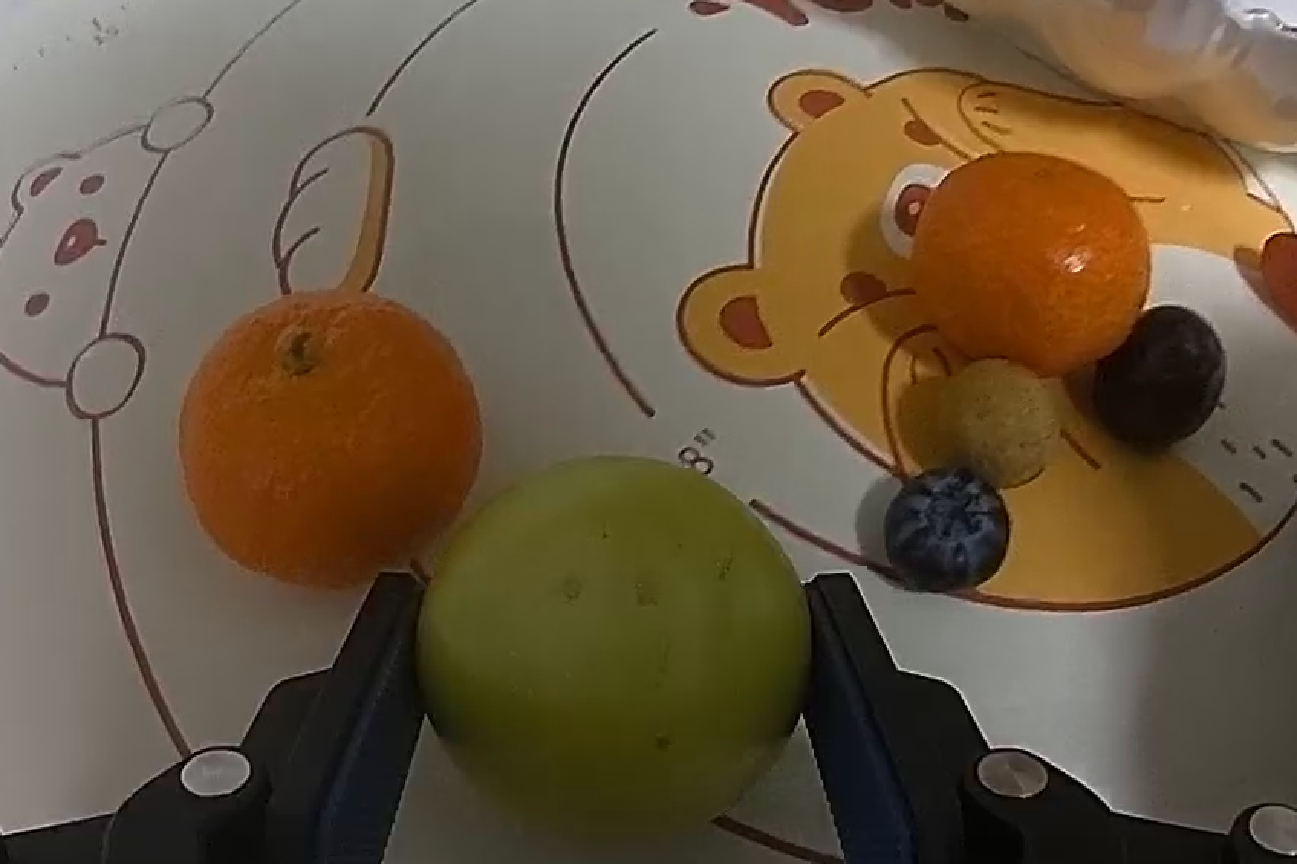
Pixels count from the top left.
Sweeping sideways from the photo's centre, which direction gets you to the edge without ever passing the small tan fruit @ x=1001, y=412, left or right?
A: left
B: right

A

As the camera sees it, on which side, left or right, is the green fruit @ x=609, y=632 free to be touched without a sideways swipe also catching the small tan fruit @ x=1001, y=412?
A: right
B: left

B

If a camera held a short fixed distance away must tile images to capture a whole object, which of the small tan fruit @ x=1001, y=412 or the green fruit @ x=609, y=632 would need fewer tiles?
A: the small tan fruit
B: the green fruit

A

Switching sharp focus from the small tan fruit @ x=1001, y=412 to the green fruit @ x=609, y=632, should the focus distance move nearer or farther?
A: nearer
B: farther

A

